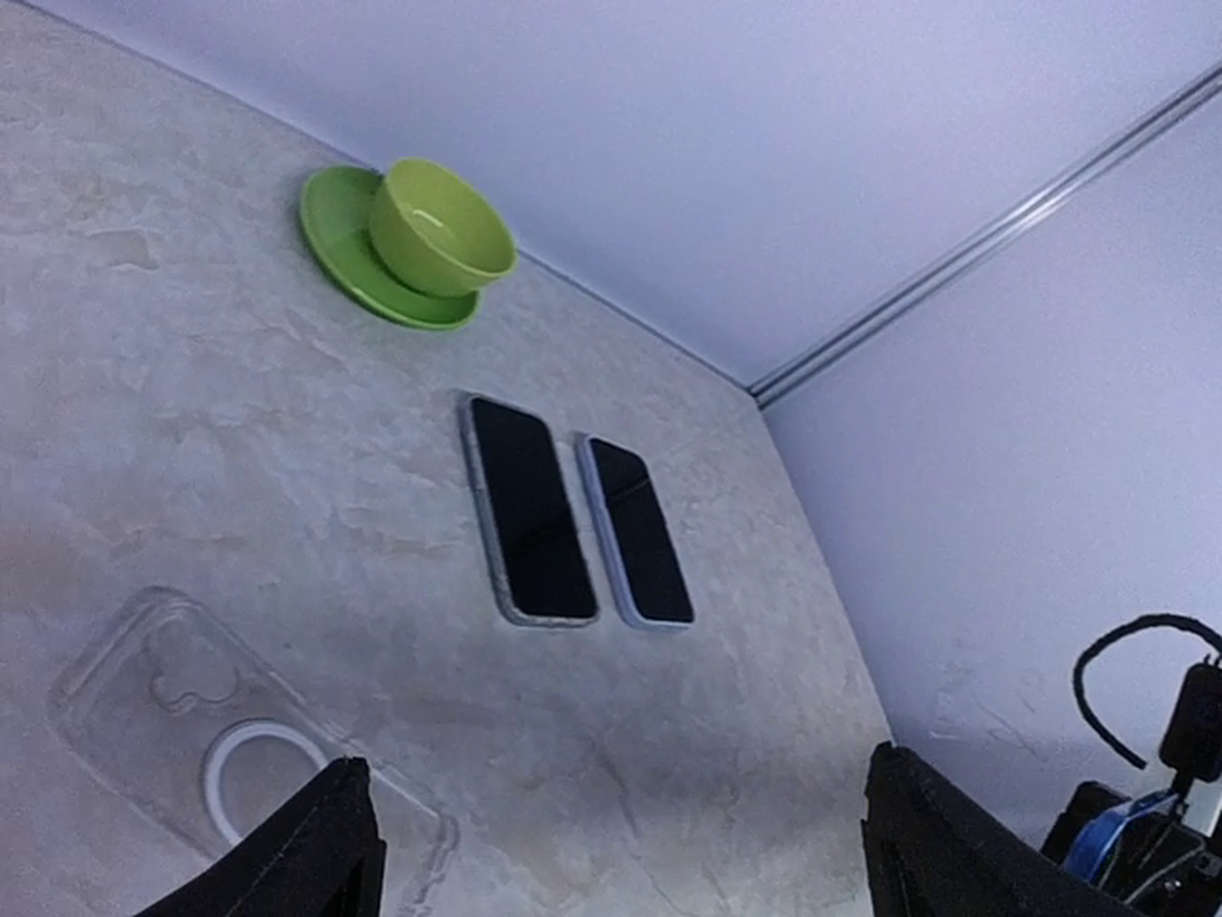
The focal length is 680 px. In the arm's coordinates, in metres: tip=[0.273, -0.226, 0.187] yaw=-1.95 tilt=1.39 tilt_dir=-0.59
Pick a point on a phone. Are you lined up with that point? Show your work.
Phone: at (537, 562)
Where the gripper would land if lowered straight down: (235, 879)
Error right in the picture: about 0.117 m
Error up in the picture: about 0.210 m
Picture right, in the arm's axes = (cos(yaw), sin(yaw)) = (cos(-1.95), sin(-1.95)) = (-0.370, -0.929)
Picture up, in the arm's axes = (-sin(yaw), cos(yaw)) = (0.929, -0.370)
Move = error right * picture right + error up * picture up = 0.117 * (-0.370, -0.929) + 0.210 * (0.929, -0.370) = (0.152, -0.186) m
New position = tip + move = (0.273, -0.226) + (0.152, -0.186) = (0.425, -0.412) m
Length of the move = sqrt(0.152^2 + (-0.186)^2) = 0.240 m
Lined up (within 0.02 m)? 0.240 >= 0.02, so no
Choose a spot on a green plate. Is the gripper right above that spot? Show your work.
Green plate: at (337, 195)
Where the gripper would land if lowered straight down: (235, 879)
Error right in the picture: about -0.097 m, ignoring height (the point only appears right of the landing spot because of the viewpoint)
Error up in the picture: about 0.390 m
Picture right, in the arm's axes = (cos(yaw), sin(yaw)) = (cos(-1.95), sin(-1.95)) = (-0.370, -0.929)
Picture up, in the arm's axes = (-sin(yaw), cos(yaw)) = (0.929, -0.370)
Move = error right * picture right + error up * picture up = -0.097 * (-0.370, -0.929) + 0.390 * (0.929, -0.370) = (0.398, -0.054) m
New position = tip + move = (0.273, -0.226) + (0.398, -0.054) = (0.671, -0.280) m
Length of the move = sqrt(0.398^2 + (-0.054)^2) = 0.402 m
Lined up (within 0.02 m)? 0.402 >= 0.02, so no
